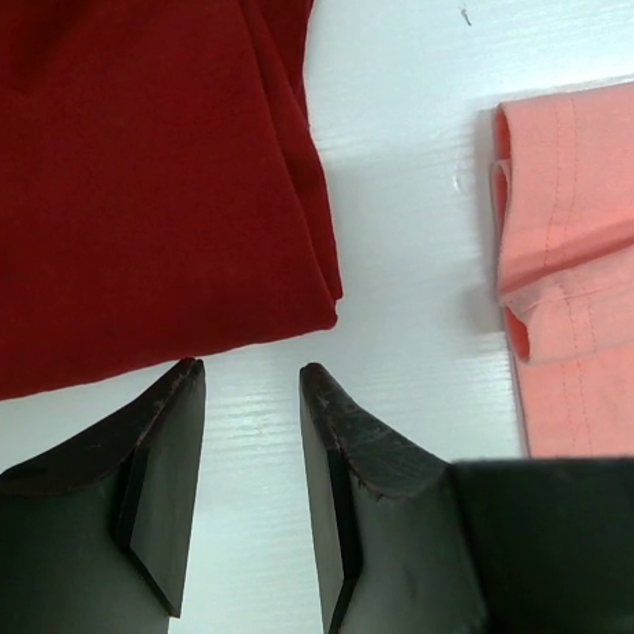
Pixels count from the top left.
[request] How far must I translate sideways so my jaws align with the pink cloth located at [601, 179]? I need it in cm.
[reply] 12.4 cm right, roughly.
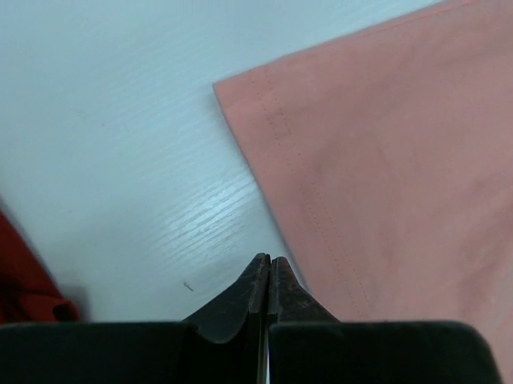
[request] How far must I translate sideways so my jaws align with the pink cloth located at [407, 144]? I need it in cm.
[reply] 6.6 cm right, roughly.
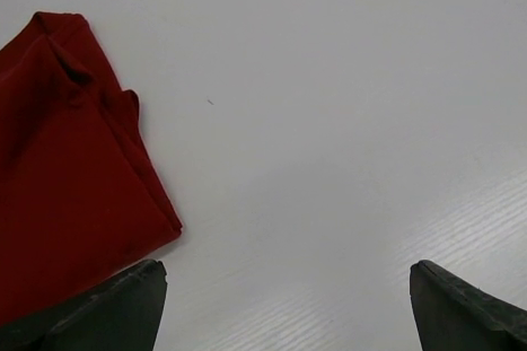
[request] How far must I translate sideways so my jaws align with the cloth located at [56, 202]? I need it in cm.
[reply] 16.6 cm left, roughly.
